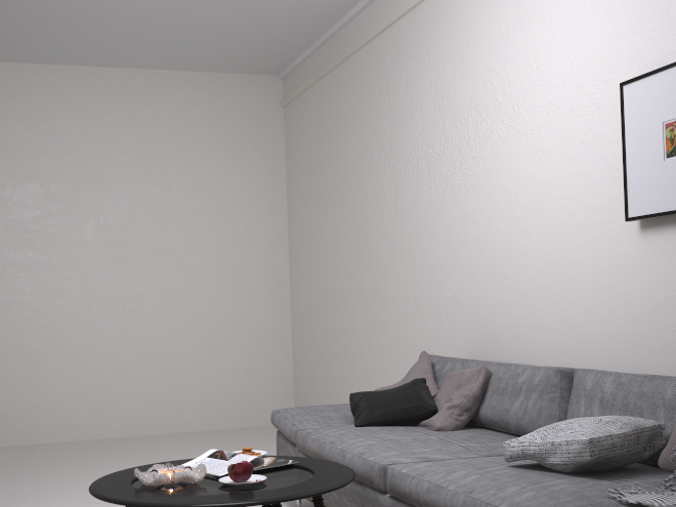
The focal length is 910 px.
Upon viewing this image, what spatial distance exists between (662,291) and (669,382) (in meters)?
0.57

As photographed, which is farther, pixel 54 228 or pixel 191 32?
pixel 54 228

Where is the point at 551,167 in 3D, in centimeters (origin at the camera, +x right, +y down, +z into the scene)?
(102, -41, 442)

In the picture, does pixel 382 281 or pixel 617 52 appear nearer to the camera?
pixel 617 52

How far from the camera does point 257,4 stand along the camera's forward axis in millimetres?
6500

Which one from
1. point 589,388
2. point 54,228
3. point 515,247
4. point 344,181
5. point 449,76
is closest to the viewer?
point 589,388

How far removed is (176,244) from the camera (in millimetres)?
8006

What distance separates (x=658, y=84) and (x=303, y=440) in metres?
2.22

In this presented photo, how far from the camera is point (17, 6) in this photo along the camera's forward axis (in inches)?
248

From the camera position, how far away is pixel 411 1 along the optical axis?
581 centimetres

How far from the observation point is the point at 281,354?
827cm

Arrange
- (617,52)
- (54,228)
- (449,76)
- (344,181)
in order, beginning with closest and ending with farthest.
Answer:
(617,52) < (449,76) < (344,181) < (54,228)

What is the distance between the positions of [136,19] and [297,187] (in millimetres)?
2114

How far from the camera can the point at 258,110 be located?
8.36m

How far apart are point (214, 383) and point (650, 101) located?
5.25m

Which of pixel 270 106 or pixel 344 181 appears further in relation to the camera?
pixel 270 106

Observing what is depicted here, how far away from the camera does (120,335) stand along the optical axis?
306 inches

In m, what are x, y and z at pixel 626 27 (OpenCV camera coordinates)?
(1.21, -0.95, 3.91)

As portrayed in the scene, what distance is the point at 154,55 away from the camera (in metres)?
7.63

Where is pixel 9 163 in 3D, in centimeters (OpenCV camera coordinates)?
(-275, -76, 756)

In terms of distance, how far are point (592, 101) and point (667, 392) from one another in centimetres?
148

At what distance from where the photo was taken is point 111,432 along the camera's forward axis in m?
7.69

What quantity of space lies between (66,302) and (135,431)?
1265 mm
